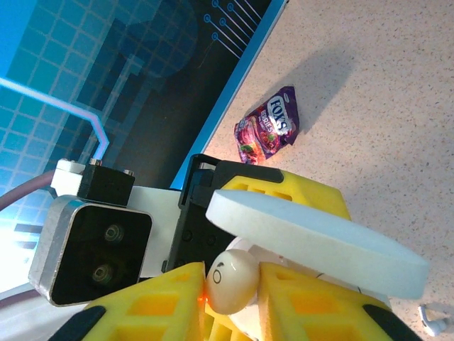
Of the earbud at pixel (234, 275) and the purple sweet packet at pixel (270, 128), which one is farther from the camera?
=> the purple sweet packet
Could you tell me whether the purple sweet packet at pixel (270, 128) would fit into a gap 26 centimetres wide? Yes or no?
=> yes
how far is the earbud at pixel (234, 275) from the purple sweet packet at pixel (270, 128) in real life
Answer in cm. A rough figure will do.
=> 47 centimetres
